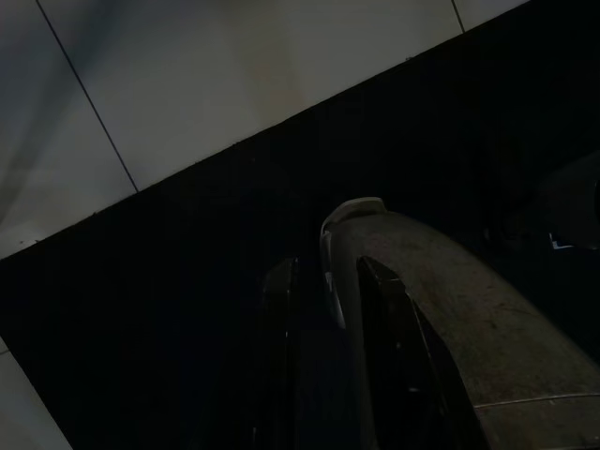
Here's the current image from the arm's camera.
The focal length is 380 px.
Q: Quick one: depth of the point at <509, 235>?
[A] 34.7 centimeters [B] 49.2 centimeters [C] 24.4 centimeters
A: B
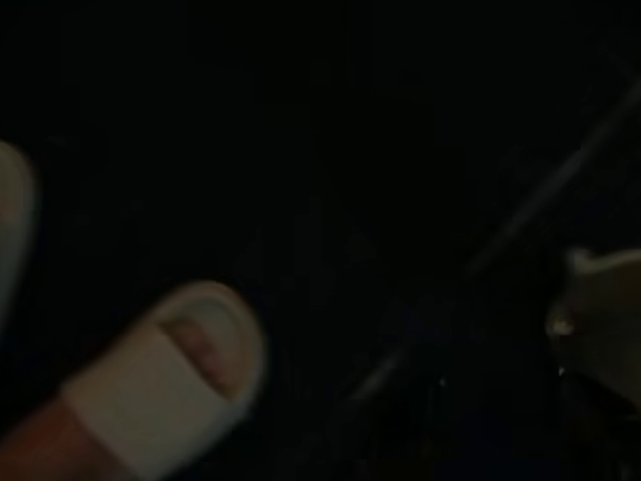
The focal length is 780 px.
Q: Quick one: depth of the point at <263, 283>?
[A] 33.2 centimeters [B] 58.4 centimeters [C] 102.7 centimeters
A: B
